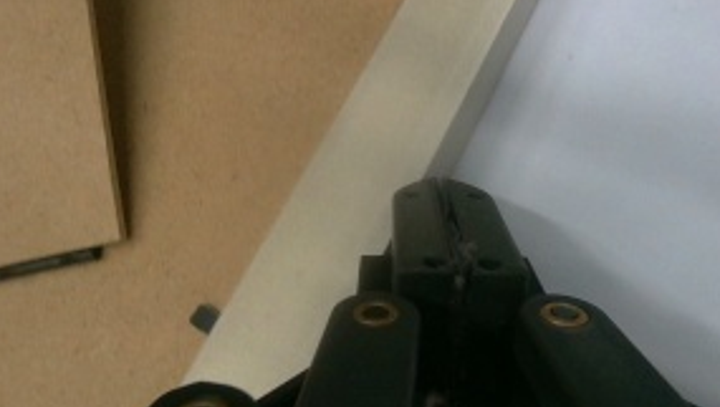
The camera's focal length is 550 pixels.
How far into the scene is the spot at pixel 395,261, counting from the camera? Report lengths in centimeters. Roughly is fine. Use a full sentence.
The camera is separated from the spot at pixel 395,261 by 8 centimeters.
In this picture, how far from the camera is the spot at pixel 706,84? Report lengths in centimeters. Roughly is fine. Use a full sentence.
Along the camera's viewing axis, the spot at pixel 706,84 is 12 centimeters out.
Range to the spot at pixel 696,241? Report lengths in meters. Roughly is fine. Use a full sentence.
The depth of the spot at pixel 696,241 is 0.11 meters.
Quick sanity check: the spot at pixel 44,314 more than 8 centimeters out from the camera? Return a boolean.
true
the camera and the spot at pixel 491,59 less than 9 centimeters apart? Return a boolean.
false
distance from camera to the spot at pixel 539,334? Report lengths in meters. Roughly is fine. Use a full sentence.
The distance from the camera to the spot at pixel 539,334 is 0.07 meters.
